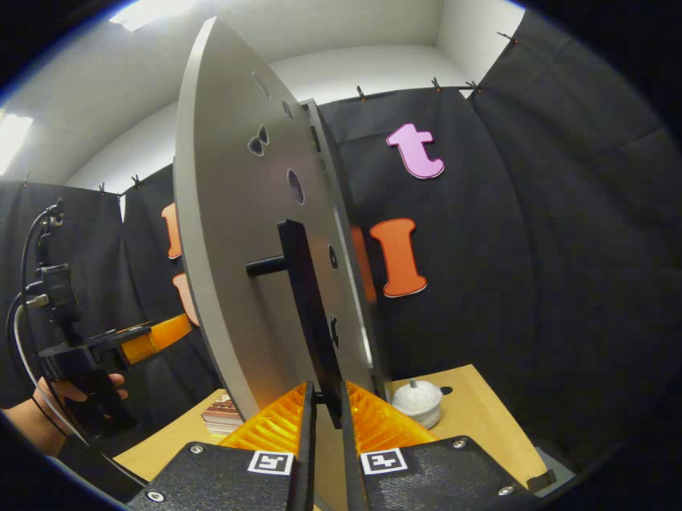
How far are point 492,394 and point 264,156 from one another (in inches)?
27.56

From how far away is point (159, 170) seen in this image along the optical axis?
0.936m

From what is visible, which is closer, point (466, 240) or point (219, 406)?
point (219, 406)

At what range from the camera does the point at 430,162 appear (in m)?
0.714

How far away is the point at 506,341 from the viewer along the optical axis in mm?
650

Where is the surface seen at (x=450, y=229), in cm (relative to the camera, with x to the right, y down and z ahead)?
(32.0, -8.9, 69.8)

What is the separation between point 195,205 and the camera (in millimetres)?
104

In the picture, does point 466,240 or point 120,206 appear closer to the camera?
point 466,240

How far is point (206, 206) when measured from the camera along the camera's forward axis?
0.355ft

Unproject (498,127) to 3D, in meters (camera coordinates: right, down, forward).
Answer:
(0.572, -0.528, 0.682)

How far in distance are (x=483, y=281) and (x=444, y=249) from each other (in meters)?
0.165

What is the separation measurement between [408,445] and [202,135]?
0.635 feet

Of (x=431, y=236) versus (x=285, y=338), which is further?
(x=431, y=236)

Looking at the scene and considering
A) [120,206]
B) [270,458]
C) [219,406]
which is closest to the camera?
[270,458]

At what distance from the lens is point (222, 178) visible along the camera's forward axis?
12.6 centimetres

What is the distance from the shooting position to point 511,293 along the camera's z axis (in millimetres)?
659

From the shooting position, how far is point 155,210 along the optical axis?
921mm

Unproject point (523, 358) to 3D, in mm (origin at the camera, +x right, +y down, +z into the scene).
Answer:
(626, 377, 634)

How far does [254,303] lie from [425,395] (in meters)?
0.446

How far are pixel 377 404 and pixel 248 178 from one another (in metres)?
0.169

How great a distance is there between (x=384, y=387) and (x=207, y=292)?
38.1 centimetres

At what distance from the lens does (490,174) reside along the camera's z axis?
688mm

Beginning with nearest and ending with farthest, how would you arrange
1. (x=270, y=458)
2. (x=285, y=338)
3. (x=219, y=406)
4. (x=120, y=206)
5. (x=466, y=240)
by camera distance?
(x=270, y=458), (x=285, y=338), (x=219, y=406), (x=466, y=240), (x=120, y=206)
